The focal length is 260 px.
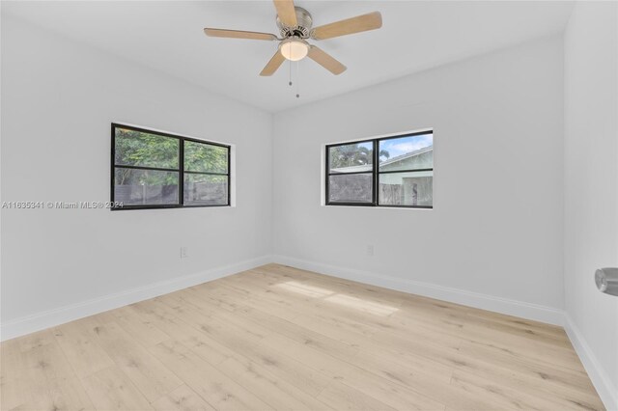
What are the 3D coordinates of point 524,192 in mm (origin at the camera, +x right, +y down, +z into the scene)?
(2051, -124, 2502)

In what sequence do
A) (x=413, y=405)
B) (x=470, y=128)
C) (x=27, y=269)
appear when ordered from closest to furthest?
(x=413, y=405) < (x=27, y=269) < (x=470, y=128)

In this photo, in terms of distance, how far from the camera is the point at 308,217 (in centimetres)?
415

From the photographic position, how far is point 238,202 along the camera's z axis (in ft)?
13.3

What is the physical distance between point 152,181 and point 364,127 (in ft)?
9.07

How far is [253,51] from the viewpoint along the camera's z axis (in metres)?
2.64

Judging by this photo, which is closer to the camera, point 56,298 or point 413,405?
point 413,405

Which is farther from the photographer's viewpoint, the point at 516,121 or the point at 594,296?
the point at 516,121

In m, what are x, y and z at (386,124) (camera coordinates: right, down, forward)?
(0.99, -1.03, 3.36)

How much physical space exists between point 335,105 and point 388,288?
2630 millimetres

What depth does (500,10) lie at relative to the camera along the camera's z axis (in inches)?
82.0

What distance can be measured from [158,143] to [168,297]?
1.84m

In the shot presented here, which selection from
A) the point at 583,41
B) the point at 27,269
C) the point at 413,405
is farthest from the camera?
the point at 27,269

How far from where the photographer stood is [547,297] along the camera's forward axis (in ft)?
7.93

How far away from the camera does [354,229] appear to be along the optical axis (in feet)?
12.0

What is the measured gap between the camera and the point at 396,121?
10.8ft

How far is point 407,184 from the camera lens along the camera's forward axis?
130 inches

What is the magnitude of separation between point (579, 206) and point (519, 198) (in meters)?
0.58

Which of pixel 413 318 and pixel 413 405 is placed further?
pixel 413 318

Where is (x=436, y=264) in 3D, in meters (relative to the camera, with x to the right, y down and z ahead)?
(1.45, 0.67, 2.98)

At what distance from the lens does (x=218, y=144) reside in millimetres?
3836

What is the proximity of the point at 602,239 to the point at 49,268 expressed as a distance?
13.6ft

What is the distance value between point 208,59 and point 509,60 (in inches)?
120
